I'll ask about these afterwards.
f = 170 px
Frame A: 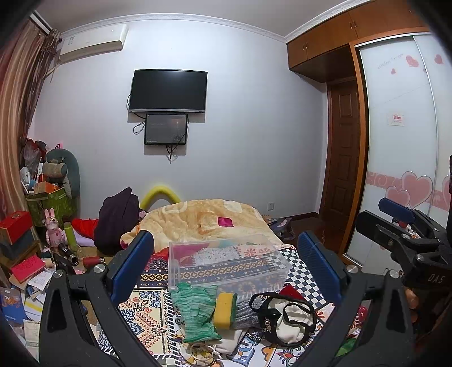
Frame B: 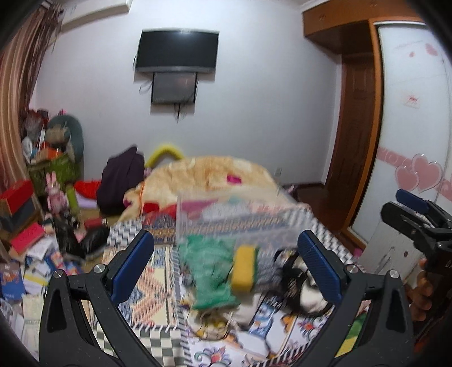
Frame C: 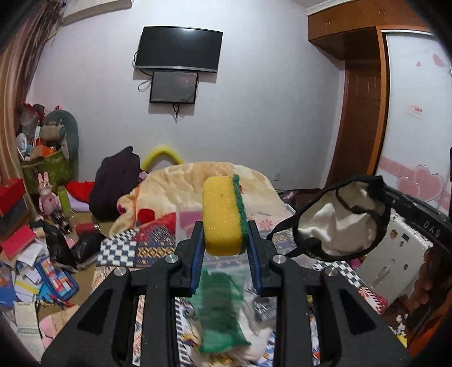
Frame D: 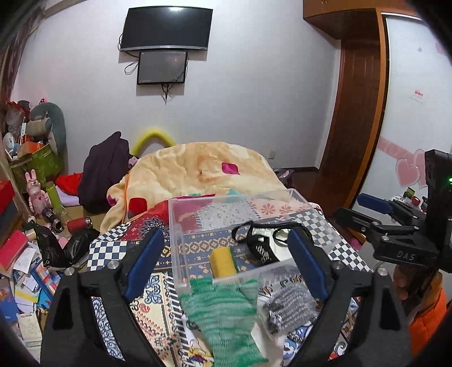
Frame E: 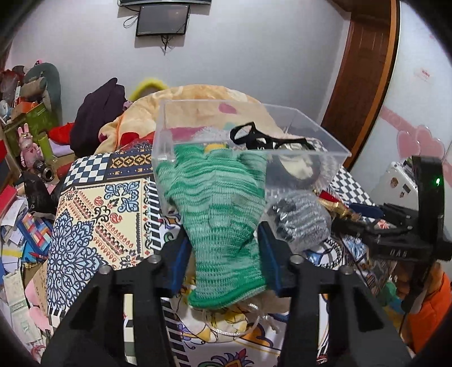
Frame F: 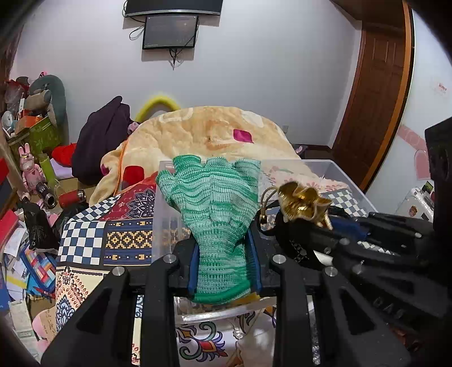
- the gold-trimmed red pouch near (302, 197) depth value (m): 0.116
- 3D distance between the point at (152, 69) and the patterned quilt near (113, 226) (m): 1.331
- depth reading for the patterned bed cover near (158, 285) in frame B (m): 0.238
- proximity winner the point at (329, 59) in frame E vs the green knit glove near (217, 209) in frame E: green knit glove near (217, 209) in frame E
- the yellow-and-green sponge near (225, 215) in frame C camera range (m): 0.114
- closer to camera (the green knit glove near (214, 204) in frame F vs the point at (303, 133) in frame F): green knit glove near (214, 204) in frame F
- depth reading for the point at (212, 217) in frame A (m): 0.934
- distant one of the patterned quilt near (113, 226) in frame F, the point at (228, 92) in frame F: point at (228, 92) in frame F
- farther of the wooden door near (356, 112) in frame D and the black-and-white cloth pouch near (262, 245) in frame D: wooden door
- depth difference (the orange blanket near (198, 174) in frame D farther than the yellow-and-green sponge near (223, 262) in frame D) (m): 0.530
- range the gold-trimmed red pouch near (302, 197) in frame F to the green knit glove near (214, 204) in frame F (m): 0.063
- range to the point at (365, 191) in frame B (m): 1.105
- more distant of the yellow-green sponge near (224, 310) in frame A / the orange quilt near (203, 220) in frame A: orange quilt
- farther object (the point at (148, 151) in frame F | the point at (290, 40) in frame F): point at (290, 40) in frame F
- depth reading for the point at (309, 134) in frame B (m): 1.961
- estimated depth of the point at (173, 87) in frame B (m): 1.289
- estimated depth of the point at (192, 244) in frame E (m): 0.091
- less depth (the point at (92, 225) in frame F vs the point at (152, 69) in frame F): point at (92, 225) in frame F
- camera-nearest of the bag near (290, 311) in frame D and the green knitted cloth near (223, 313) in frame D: green knitted cloth
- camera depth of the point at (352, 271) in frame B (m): 0.060
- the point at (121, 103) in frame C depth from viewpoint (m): 1.209
